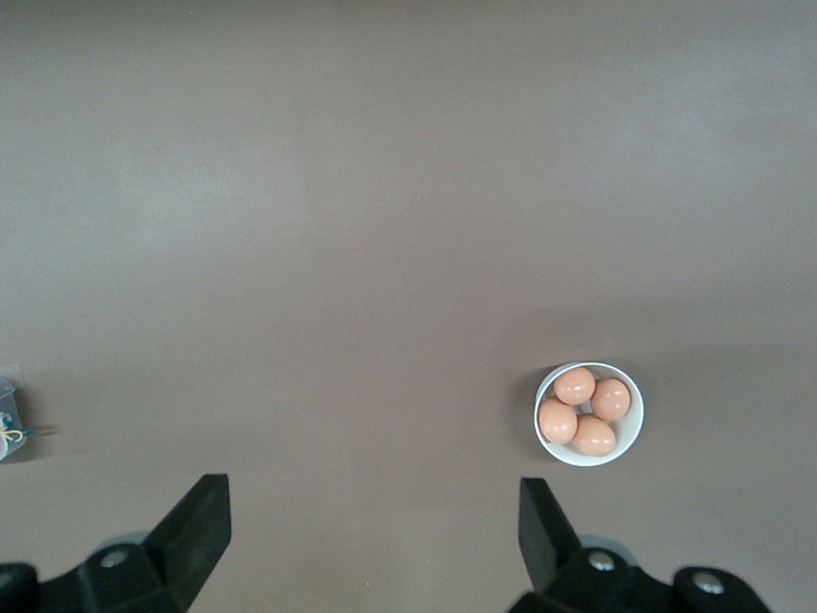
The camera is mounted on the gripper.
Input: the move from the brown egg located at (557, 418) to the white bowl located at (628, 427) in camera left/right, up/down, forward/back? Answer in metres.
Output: right 0.082, down 0.012, forward 0.009
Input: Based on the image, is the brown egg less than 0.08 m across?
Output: yes
